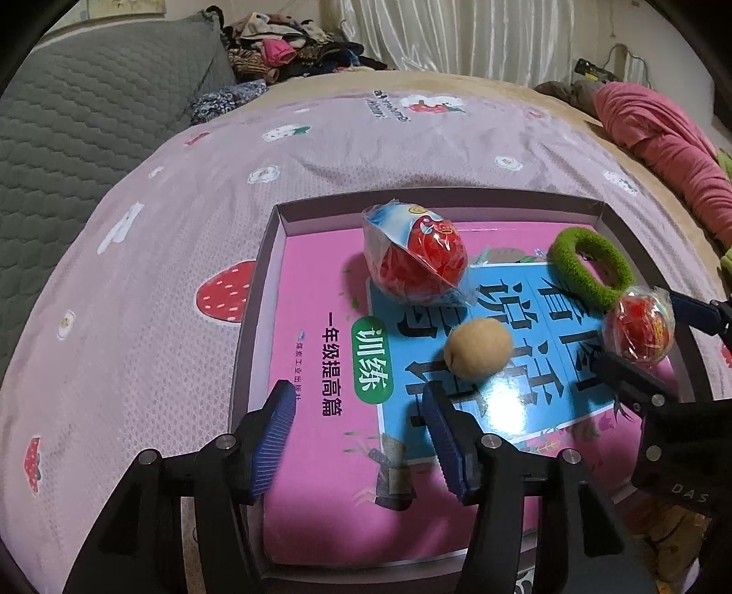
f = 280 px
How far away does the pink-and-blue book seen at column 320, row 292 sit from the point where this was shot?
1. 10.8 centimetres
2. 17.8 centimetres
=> 2.
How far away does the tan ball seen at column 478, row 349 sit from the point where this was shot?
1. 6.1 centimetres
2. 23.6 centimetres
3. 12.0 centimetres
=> 3.
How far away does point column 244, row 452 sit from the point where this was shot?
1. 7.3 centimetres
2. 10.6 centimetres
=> 1.
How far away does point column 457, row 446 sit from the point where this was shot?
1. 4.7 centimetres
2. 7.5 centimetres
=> 2.
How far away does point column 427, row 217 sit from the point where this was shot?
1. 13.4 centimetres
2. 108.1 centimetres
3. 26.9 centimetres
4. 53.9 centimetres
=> 1.
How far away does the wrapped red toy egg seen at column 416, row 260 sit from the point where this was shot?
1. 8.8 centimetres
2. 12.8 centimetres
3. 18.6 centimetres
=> 2.
